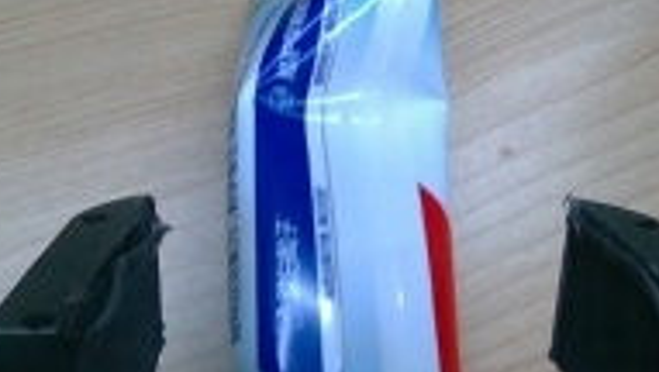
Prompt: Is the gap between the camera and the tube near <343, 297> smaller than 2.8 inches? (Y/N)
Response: N.

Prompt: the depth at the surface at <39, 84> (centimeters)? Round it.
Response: ~18 centimeters.

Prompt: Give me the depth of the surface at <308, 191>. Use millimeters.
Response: ~140 millimeters.

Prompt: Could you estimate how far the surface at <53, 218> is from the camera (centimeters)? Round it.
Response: ~17 centimeters.

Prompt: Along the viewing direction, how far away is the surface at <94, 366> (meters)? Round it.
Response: ~0.08 meters.

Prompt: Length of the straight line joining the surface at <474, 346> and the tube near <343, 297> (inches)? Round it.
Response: ~2 inches.

